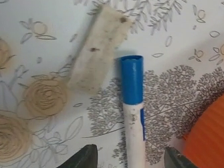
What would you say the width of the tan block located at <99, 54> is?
About 0.8 in.
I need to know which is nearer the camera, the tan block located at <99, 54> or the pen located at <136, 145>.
The tan block.
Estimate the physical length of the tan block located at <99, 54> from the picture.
About 2.0 in.
